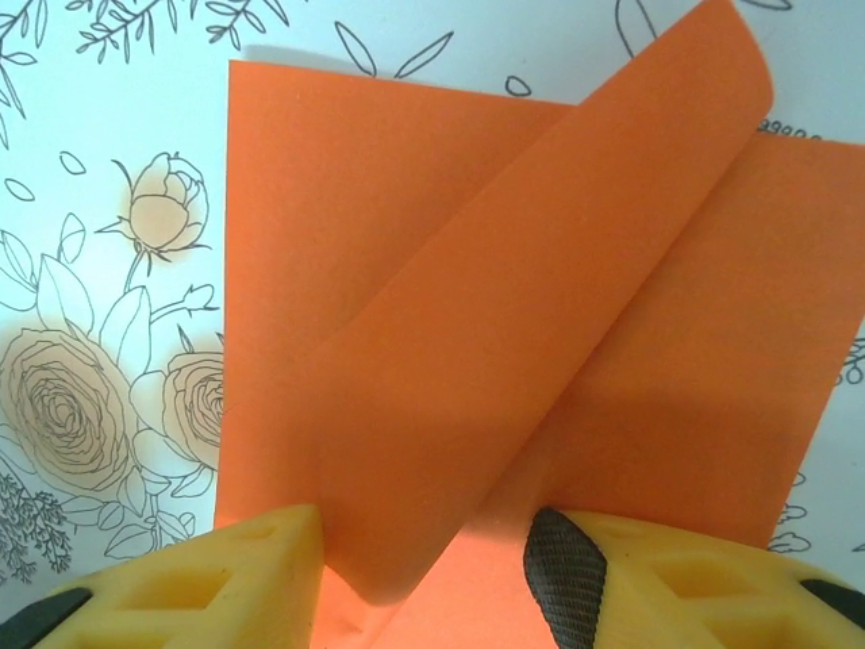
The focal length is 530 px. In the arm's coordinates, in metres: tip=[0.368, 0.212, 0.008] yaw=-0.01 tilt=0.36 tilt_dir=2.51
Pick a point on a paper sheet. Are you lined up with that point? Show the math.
Paper sheet: at (91, 118)
Where the gripper would land: (443, 525)
Offset right in the image ≈ -0.066 m
Offset up in the image ≈ 0.071 m
Image right, in the arm's axes = (cos(yaw), sin(yaw)) = (cos(-0.01), sin(-0.01)) = (1.000, -0.010)
Image up, in the arm's axes = (-sin(yaw), cos(yaw)) = (0.010, 1.000)
Move = offset right * image right + offset up * image up = -0.066 * (1.000, -0.010) + 0.071 * (0.010, 1.000) = (-0.065, 0.072) m
Goal = tip + move = (0.368, 0.212) + (-0.065, 0.072) = (0.303, 0.284) m
Length of the move = sqrt((-0.065)^2 + 0.072^2) = 0.097 m
Lined up (within 0.02 m)? 0.097 >= 0.02, so no
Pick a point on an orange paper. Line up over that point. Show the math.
Orange paper: at (439, 249)
Where the gripper would land: (443, 525)
Offset right in the image ≈ 0.001 m
Offset up in the image ≈ 0.049 m
Image right, in the arm's axes = (cos(yaw), sin(yaw)) = (cos(-0.01), sin(-0.01)) = (1.000, -0.010)
Image up, in the arm's axes = (-sin(yaw), cos(yaw)) = (0.010, 1.000)
Move = offset right * image right + offset up * image up = 0.001 * (1.000, -0.010) + 0.049 * (0.010, 1.000) = (0.001, 0.049) m
Goal = tip + move = (0.368, 0.212) + (0.001, 0.049) = (0.369, 0.261) m
Length of the move = sqrt(0.001^2 + 0.049^2) = 0.049 m
Lined up to begin with (within 0.02 m)? 0.049 >= 0.02, so no
